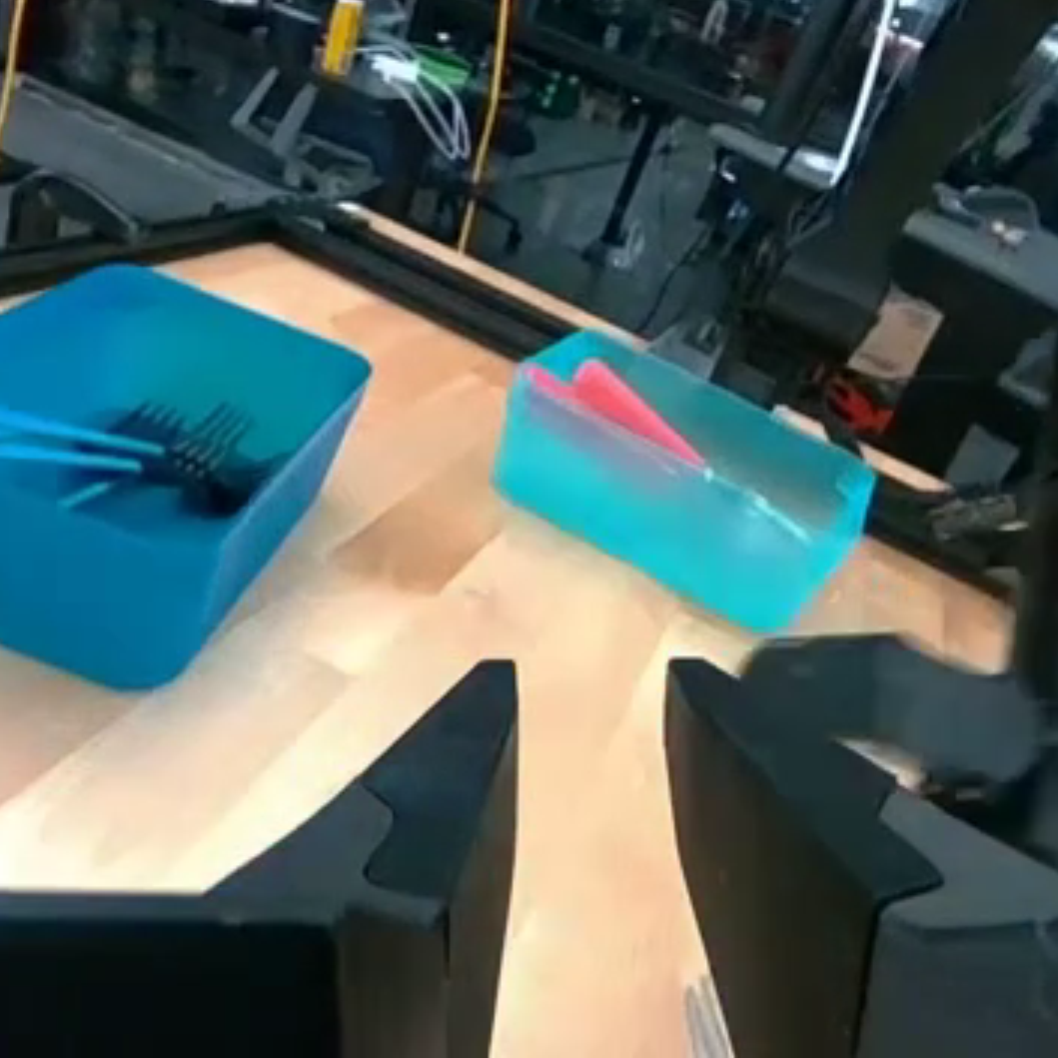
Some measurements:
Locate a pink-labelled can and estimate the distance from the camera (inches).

I don't see any pink-labelled can in this image.

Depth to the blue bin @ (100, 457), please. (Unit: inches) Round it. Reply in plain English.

The camera sees the blue bin @ (100, 457) at a depth of 14 inches.

